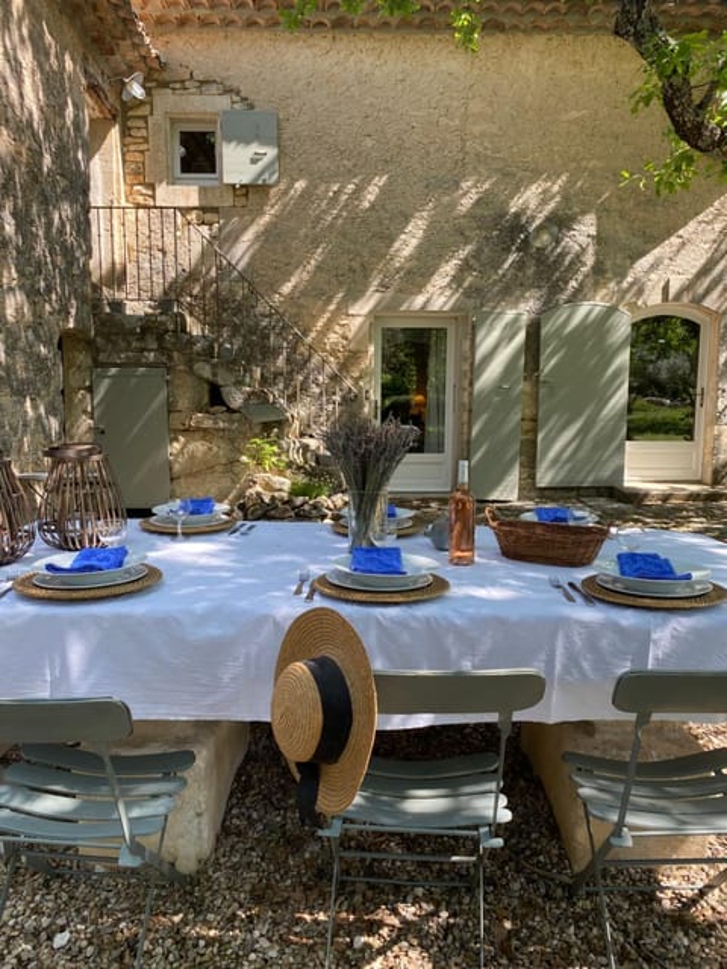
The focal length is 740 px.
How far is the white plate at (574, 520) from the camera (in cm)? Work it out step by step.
Opposite edges: (520, 515), (597, 518)
Actual span ≈ 26.1 cm
Apparent span = √((597 - 520)² + (518 - 515)²) = 77 px
Depth = focal length × actual span / apparent span = 740 × 26.1 / 77 = 250.8 cm
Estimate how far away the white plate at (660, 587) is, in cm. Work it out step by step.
Opposite edges: (595, 576), (712, 586)
Actual span ≈ 29.8 cm
Apparent span = √((712 - 595)² + (586 - 576)²) = 117 px
Depth = focal length × actual span / apparent span = 740 × 29.8 / 117 = 188.5 cm
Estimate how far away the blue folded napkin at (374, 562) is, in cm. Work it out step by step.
Opposite edges: (350, 560), (403, 561)
Actual span ≈ 13.9 cm
Apparent span = √((403 - 350)² + (561 - 560)²) = 53 px
Depth = focal length × actual span / apparent span = 740 × 13.9 / 53 = 194.1 cm
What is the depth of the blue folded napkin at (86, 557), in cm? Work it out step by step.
Opposite edges: (44, 565), (128, 555)
Actual span ≈ 22.3 cm
Apparent span = √((128 - 44)² + (565 - 555)²) = 85 px
Depth = focal length × actual span / apparent span = 740 × 22.3 / 85 = 194.1 cm
